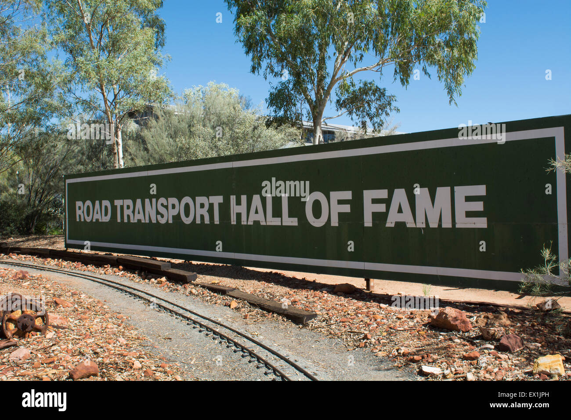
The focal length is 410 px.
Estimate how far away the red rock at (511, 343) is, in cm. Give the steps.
Edge pixels: (499, 343), (523, 343)
True size ≈ 31.7 cm
Size in the image = 523 - 499 = 24 px
Distance = focal length * true size / size in the image = 410 * 31.7 / 24 = 541.5 cm
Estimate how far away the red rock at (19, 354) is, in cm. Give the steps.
Edge pixels: (9, 355), (31, 355)
True size ≈ 26.2 cm
Size in the image = 31 - 9 = 22 px
Distance = focal length * true size / size in the image = 410 * 26.2 / 22 = 488.3 cm
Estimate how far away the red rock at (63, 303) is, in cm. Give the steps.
Edge pixels: (54, 298), (73, 306)
True size ≈ 39.5 cm
Size in the image = sqrt((73 - 54)^2 + (306 - 298)^2) = 21 px
Distance = focal length * true size / size in the image = 410 * 39.5 / 21 = 771.2 cm
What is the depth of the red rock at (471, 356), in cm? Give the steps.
Edge pixels: (462, 357), (480, 354)
True size ≈ 21.6 cm
Size in the image = sqrt((480 - 462)^2 + (357 - 354)^2) = 18 px
Distance = focal length * true size / size in the image = 410 * 21.6 / 18 = 492.0 cm
